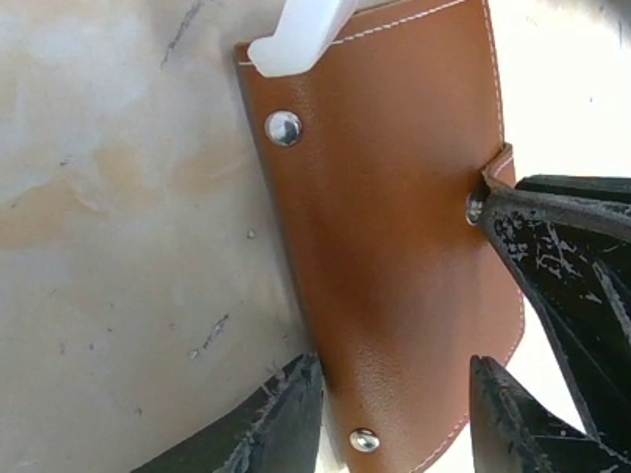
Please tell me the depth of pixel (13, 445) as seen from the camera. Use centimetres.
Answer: Roughly 10.5 cm from the viewpoint.
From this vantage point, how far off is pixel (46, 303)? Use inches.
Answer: Approximately 4.2 in.
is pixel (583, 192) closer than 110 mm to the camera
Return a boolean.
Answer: False
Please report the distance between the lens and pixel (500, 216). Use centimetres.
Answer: It's about 15.1 cm away.
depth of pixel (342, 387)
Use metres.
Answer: That's 0.151 m.
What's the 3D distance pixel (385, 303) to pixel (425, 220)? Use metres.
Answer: That's roughly 0.021 m.
